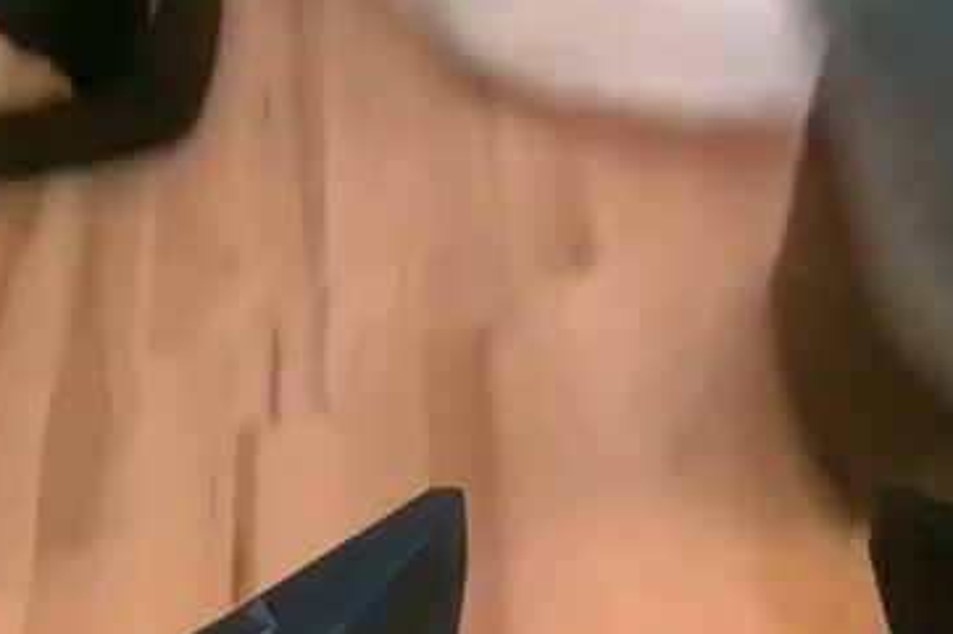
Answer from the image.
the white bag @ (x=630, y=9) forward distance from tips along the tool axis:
12.7 inches
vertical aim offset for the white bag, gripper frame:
3.1 inches up
